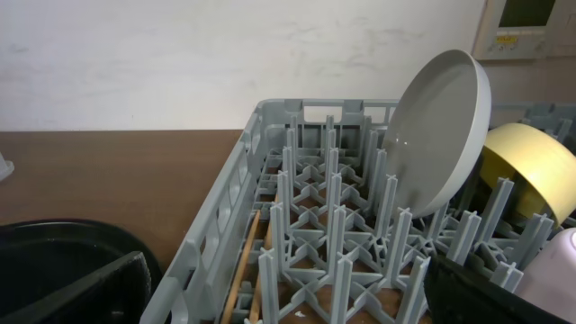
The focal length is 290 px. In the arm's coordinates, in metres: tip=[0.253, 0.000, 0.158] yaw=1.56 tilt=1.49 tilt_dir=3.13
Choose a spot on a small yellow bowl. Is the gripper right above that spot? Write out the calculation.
Small yellow bowl: at (523, 151)
Going straight down, the gripper lands: below the image
Error right in the image ≈ 0.220 m
Error up in the image ≈ 0.175 m
Image right, in the arm's axes = (cos(yaw), sin(yaw)) = (cos(1.56), sin(1.56)) = (0.011, 1.000)
Image up, in the arm's axes = (-sin(yaw), cos(yaw)) = (-1.000, 0.011)
Move = error right × image right + error up × image up = 0.220 × (0.011, 1.000) + 0.175 × (-1.000, 0.011) = (-0.173, 0.222) m
Goal = tip + move = (0.253, 0.000) + (-0.173, 0.222) = (0.080, 0.222) m
Length of the move = √((-0.173)² + 0.222²) = 0.281 m
Lined up (within 0.02 m)? 0.281 ≥ 0.02, so no
